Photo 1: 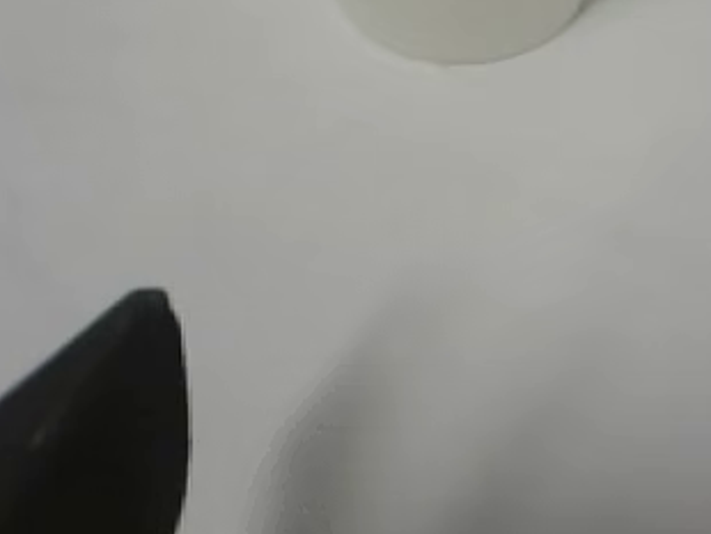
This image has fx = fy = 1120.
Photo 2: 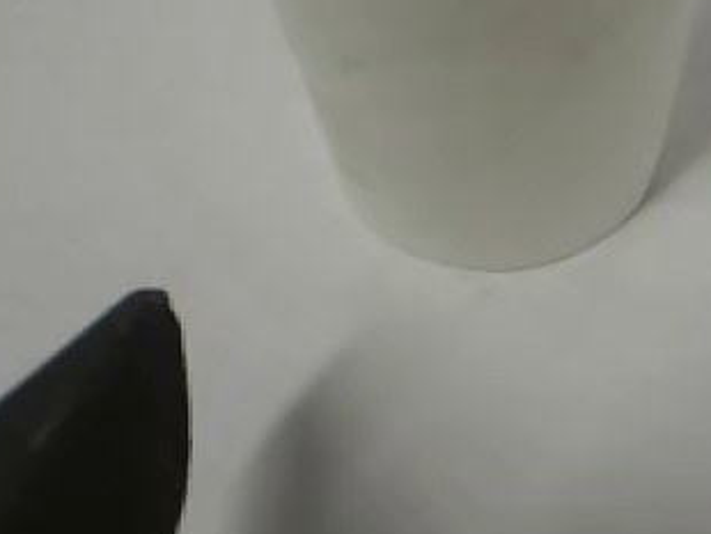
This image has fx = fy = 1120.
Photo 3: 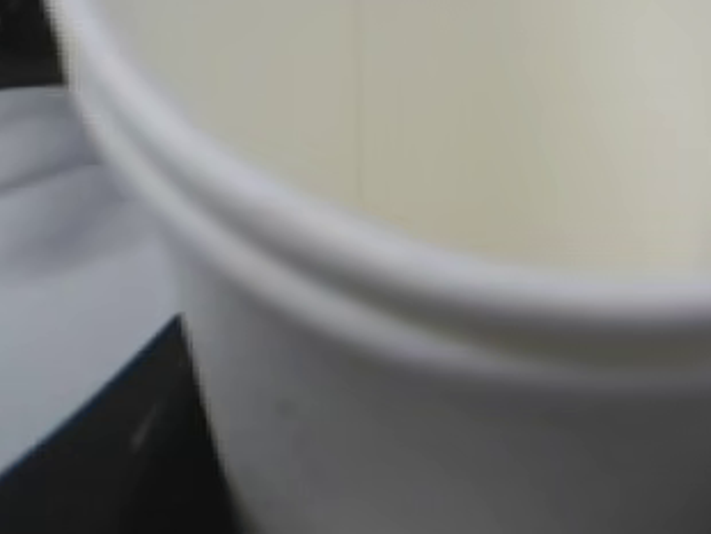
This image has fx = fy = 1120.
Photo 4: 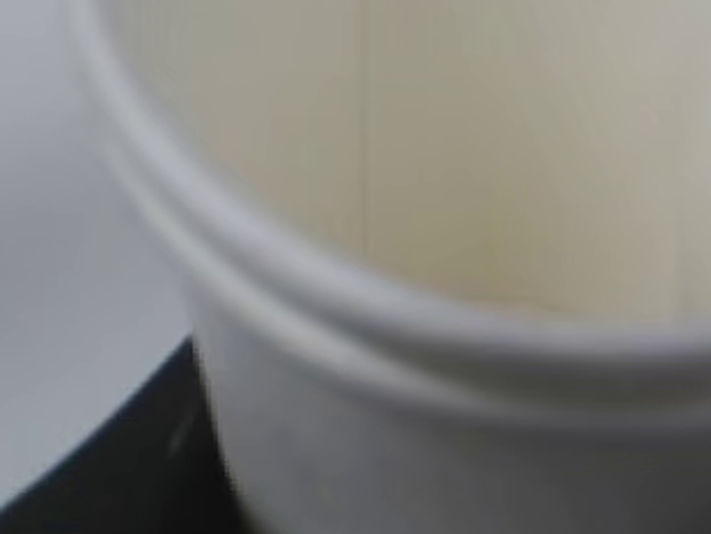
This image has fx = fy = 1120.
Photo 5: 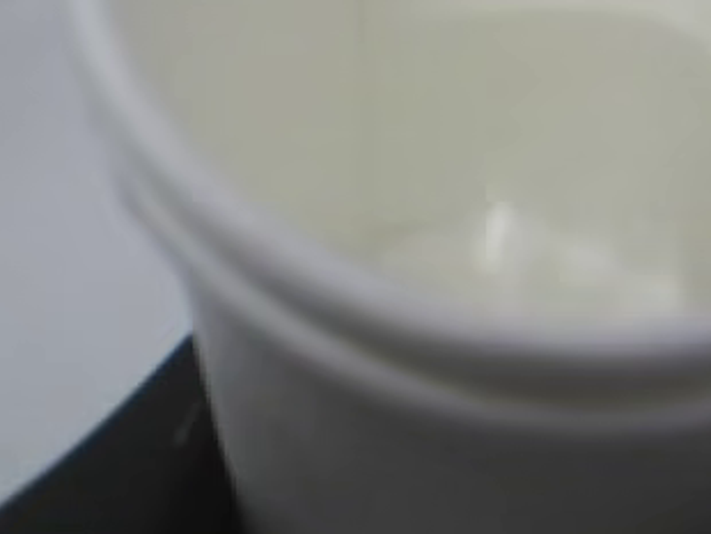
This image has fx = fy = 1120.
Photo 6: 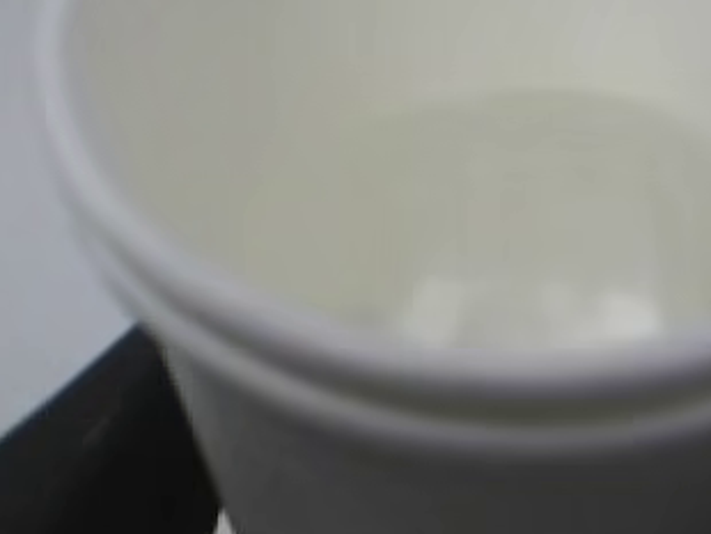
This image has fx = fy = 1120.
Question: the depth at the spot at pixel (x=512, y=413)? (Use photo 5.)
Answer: Looks like 2.4in.

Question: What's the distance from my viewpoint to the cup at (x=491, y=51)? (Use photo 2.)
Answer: Approximately 4.9in.

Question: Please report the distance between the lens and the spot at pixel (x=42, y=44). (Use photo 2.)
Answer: It's 8.1in away.

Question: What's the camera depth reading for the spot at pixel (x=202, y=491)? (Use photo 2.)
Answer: Looks like 5.9in.

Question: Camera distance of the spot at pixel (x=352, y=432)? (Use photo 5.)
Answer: Depth: 2.7in.

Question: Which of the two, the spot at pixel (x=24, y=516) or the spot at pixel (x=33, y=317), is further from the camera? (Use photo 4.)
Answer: The spot at pixel (x=33, y=317), I'd say.

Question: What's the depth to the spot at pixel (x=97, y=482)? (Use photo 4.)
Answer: 3.4in or so.

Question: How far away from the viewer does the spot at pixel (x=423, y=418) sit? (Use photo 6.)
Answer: Estimated at 2.7in.

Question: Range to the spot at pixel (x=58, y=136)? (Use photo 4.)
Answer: It's 9.4in away.

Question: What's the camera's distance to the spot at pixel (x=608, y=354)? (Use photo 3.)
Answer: Roughly 2.4in from the viewpoint.

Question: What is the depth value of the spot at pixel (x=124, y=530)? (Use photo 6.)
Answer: 3.8in.

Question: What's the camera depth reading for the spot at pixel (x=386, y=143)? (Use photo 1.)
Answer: I'd estimate 7.7in.

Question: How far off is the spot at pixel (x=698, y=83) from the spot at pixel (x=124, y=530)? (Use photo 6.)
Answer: Roughly 2.6in.

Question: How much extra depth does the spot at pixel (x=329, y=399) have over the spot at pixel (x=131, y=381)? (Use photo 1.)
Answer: It's 2.5in farther away.

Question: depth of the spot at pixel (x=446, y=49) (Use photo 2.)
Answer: Maybe 4.9in.

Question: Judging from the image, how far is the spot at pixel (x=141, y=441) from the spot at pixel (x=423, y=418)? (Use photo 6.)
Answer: I'd say 1.5in.

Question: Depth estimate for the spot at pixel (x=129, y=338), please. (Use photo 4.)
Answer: Looks like 8.3in.

